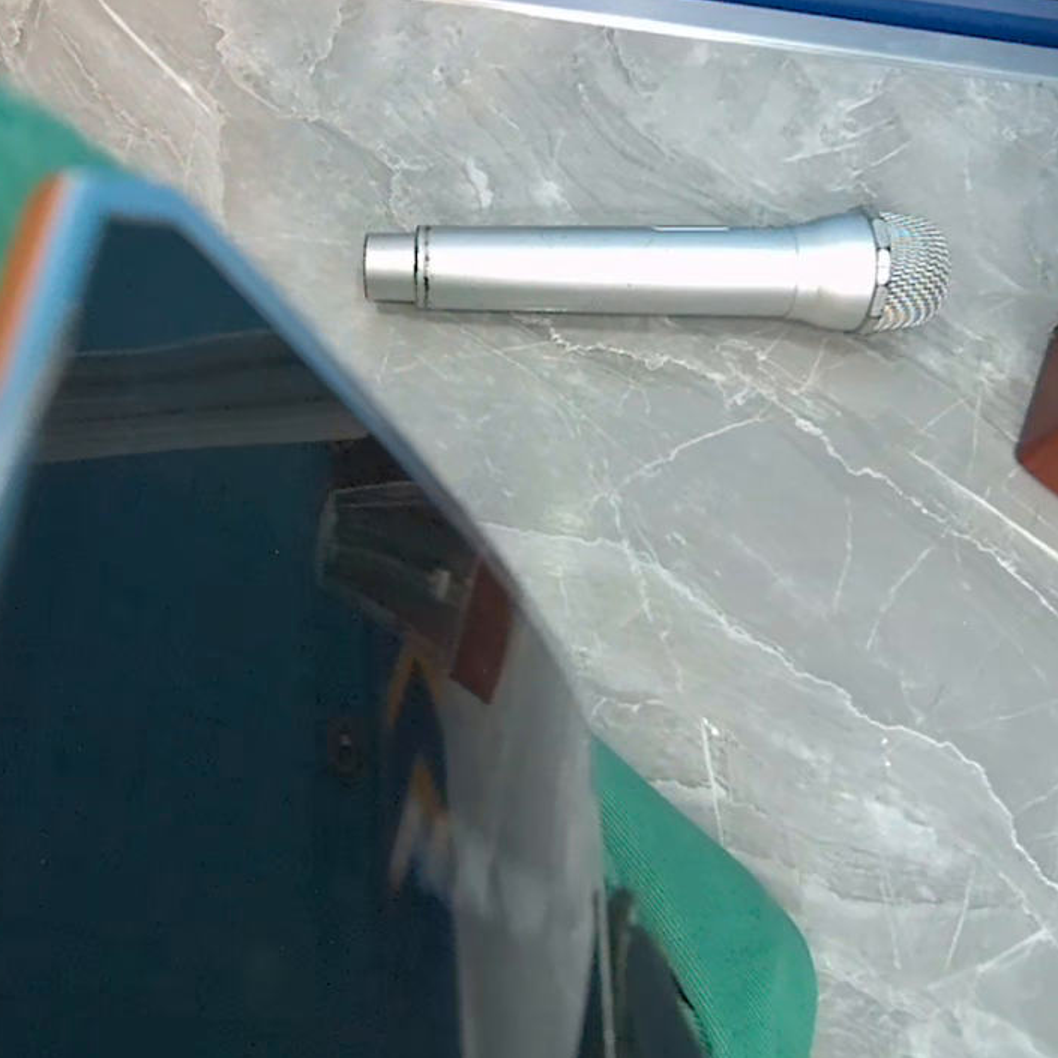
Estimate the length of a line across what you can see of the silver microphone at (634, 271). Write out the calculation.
True span ≈ 23.2 cm
Opposite edges: (363, 271), (949, 271)
Span in pixels = 949 − 363 = 586 px
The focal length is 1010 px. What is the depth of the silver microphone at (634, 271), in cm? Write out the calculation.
Depth = focal length × true span ÷ span in pixels = 1010 × 23.2 ÷ 586 = 40.0 cm
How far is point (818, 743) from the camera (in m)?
0.363
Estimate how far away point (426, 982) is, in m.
0.066
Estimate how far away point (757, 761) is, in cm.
35.9
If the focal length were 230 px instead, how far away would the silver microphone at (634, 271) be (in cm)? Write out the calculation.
Depth = focal length × true span ÷ span in pixels = 230 × 23.2 ÷ 586 = 9.1 cm
